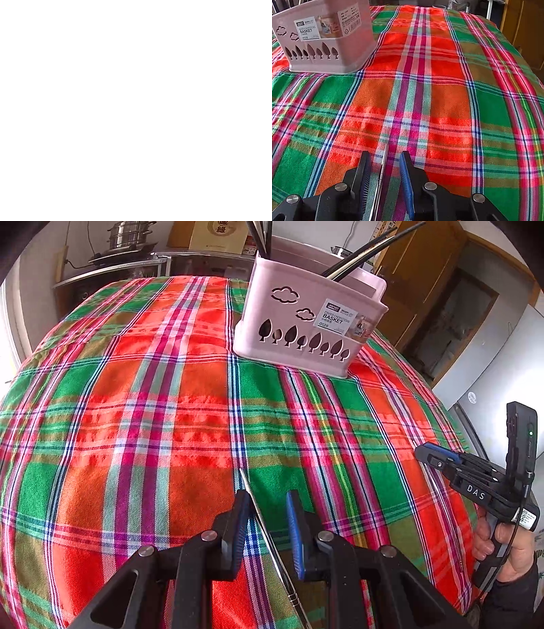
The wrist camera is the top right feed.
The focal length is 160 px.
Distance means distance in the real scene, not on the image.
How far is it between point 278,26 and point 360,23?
128 millimetres

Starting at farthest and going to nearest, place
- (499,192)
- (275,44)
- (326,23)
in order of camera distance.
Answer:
1. (275,44)
2. (326,23)
3. (499,192)

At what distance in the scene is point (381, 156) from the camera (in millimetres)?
128

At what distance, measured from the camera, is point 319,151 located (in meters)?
0.129

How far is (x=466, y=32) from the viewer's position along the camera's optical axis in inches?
12.09

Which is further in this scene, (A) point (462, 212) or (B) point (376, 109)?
(B) point (376, 109)

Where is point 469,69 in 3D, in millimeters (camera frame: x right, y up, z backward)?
(86, 56, -206)

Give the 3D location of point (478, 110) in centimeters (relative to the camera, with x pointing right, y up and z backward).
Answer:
(7.6, 0.1, -16.0)

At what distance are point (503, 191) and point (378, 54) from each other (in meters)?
0.232

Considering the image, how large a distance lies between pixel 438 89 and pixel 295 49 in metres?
0.213

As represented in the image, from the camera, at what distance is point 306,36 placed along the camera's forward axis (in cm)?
16.5

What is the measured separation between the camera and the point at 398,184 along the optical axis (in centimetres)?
11.4

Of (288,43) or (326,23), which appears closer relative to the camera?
(326,23)

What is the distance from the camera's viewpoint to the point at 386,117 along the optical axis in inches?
6.04

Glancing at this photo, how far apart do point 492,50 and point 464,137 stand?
211 mm

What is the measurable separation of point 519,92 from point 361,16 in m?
0.236

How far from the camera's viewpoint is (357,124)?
5.84 inches

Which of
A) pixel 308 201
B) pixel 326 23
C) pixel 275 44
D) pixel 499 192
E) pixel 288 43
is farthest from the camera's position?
pixel 275 44

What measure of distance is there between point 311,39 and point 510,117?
262mm

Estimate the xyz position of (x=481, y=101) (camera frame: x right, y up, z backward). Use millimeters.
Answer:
(85, 11, -169)

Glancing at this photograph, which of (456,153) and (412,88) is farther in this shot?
(412,88)

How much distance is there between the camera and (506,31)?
96.4 cm

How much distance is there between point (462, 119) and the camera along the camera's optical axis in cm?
15.2
